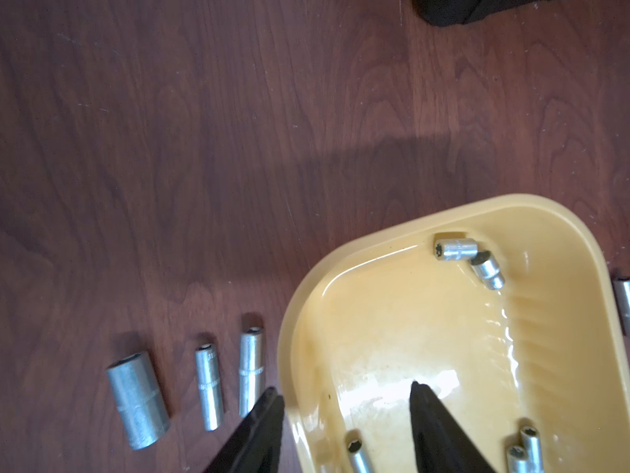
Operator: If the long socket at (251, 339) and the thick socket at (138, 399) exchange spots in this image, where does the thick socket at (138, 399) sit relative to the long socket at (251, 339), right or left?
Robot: right
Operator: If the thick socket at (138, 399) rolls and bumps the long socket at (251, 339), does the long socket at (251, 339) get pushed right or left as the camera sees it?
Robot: right
